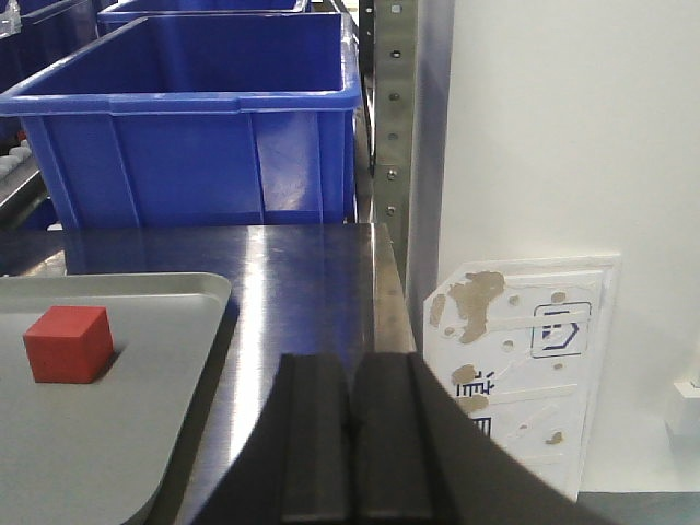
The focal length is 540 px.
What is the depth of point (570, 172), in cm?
79.0
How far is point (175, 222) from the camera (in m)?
0.597
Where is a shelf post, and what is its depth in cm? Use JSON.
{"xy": [393, 121], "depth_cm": 68.2}
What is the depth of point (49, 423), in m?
0.318
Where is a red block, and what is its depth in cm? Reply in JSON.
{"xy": [69, 345], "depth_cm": 33.5}
